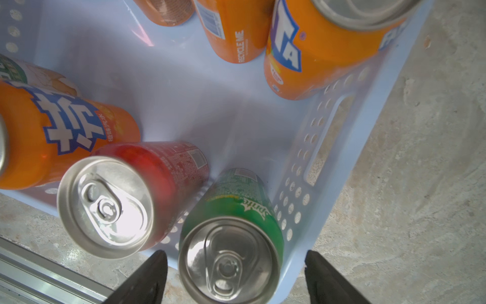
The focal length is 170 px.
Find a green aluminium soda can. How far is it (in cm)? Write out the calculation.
Location: (231, 239)
Endpoints: (180, 236), (282, 236)
Span in the image = 282 - 180 = 102 px
Actual span ≈ 5.6 cm
Distance from the camera = focal length · actual span / span in the image = 170 · 5.6 / 102 = 9.3 cm
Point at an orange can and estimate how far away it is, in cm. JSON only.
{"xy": [54, 126], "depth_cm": 11.0}
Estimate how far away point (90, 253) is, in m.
0.10
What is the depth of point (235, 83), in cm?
18.5
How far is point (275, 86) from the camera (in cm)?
16.1
